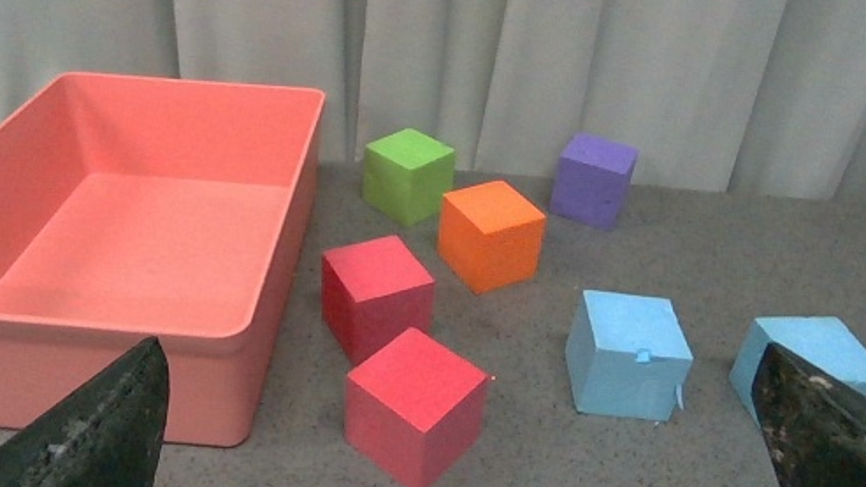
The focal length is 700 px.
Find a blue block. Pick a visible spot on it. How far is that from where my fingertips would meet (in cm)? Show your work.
Where the fingertips would meet: at (461, 364), depth ~ 10.2 cm
Blue block: at (627, 348), depth ~ 43.1 cm
Forward = object depth - fingertip depth = 43.1 - 10.2 = 32.9 cm
Right of the fingertips ~ 13.6 cm
Down from the fingertips ~ 5.0 cm
Total distance = sqrt(forward**2 + right**2 + down**2) = sqrt(32.9**2 + 13.6**2 + 5.0**2) = 35.9 cm
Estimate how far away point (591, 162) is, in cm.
62.7
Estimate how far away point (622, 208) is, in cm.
68.8
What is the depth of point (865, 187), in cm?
73.1
